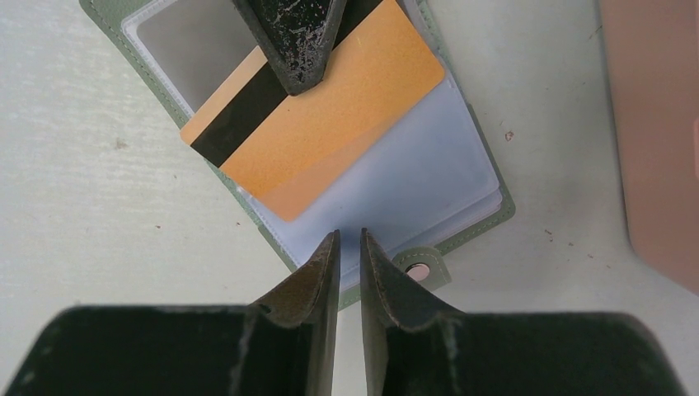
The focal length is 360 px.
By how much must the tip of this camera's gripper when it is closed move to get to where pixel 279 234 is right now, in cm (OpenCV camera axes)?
(-3.0, -0.1, 0.2)

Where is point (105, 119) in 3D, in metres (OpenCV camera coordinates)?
(-0.094, -0.030, 0.134)

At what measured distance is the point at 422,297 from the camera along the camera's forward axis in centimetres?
8.1

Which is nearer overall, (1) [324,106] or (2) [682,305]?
(1) [324,106]

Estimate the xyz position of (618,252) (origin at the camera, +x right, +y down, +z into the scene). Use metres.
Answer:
(0.142, 0.029, 0.188)

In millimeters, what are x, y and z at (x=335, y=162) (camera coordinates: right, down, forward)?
(-7, -14, 139)

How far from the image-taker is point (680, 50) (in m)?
0.115

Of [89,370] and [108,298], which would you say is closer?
[89,370]

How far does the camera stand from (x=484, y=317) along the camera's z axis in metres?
0.033

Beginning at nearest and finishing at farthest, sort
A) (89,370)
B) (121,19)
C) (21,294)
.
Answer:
(89,370) → (121,19) → (21,294)

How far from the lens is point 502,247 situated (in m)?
0.177

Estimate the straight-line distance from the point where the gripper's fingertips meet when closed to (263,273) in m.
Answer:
0.046

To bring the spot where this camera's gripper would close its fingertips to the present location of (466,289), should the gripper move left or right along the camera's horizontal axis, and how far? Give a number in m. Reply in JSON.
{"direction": "right", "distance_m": 0.060}

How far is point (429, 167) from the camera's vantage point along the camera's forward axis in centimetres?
14.5

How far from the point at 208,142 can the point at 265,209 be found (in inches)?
1.38

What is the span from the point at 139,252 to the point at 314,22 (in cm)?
12.1

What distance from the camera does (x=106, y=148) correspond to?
13.7cm

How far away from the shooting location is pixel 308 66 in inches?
4.51

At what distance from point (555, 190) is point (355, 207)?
0.326ft

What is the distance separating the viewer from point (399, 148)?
5.55 inches

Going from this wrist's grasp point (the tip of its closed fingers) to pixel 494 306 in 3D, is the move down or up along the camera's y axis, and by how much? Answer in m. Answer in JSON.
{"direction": "down", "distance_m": 0.041}

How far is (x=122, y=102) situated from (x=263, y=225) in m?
0.072

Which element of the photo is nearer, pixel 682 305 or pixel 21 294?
pixel 21 294

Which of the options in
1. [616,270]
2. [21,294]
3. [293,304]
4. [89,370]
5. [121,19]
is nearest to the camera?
[89,370]

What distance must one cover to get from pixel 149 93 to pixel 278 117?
0.051 meters

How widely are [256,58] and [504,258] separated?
0.483 feet

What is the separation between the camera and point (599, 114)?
160 millimetres
